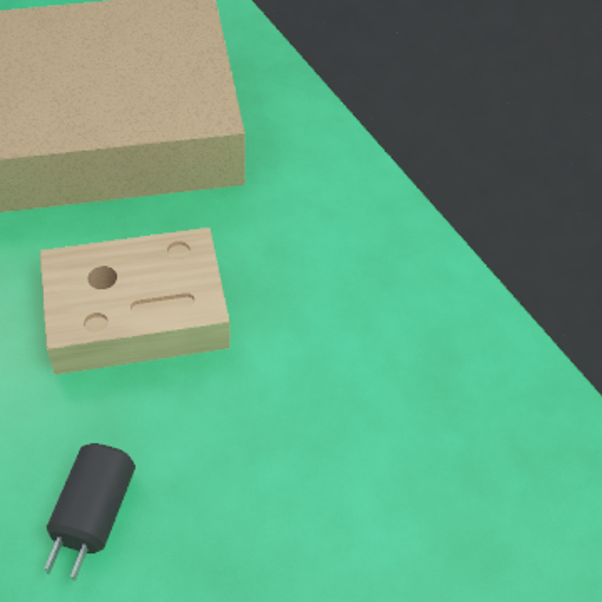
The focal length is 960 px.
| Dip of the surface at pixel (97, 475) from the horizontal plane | 3 degrees |
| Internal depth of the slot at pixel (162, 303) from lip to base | 0.004 m |
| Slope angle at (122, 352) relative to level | 90 degrees |
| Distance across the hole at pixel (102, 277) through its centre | 0.016 m |
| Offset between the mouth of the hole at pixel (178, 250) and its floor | 0.003 m |
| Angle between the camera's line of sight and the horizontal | 53 degrees |
